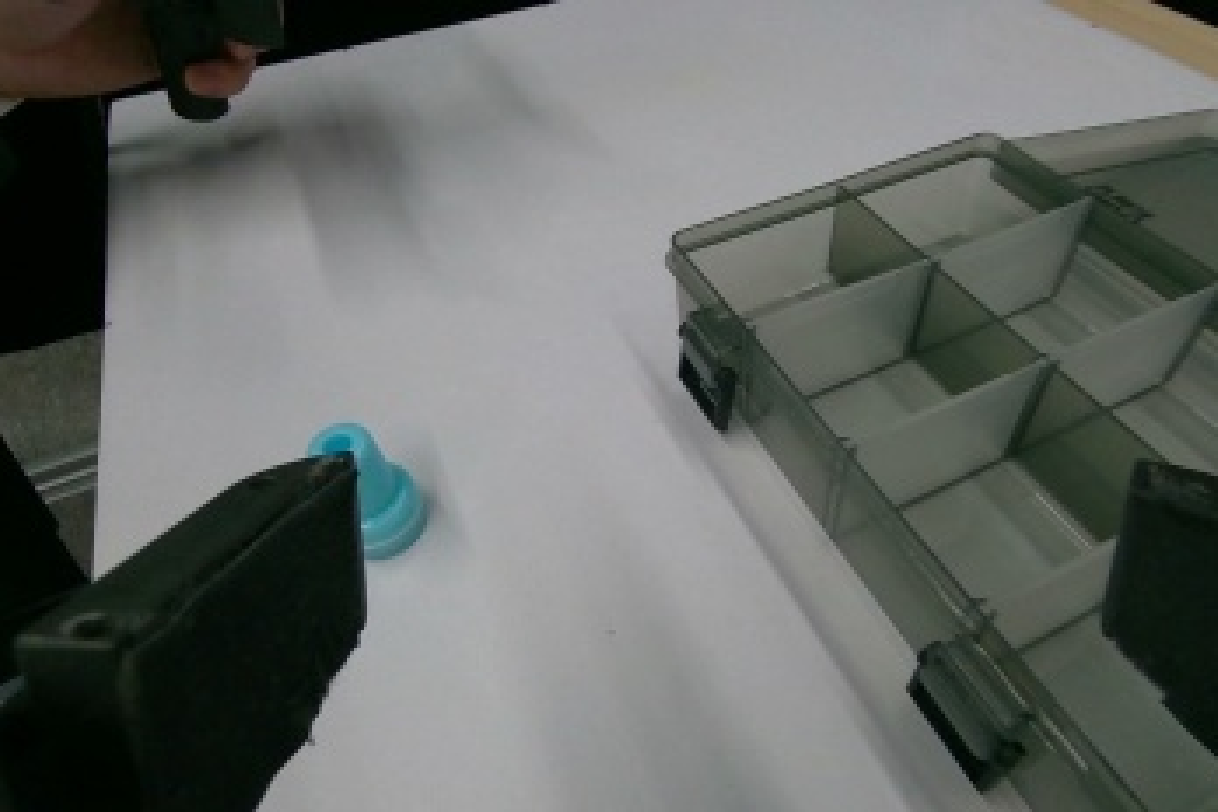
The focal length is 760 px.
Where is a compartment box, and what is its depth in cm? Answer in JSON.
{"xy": [1202, 271], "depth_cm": 21.8}
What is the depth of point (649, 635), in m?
0.201
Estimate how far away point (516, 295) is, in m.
0.296
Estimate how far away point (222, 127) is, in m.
0.407
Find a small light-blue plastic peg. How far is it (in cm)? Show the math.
Pixel: (393, 502)
Endpoints: (339, 425), (406, 548)
Apparent size = √((406 - 339)² + (548 - 425)²) = 140 px
Real size ≈ 4.1 cm
Depth = focal length × real size / apparent size = 760 × 4.1 / 140 = 22.3 cm
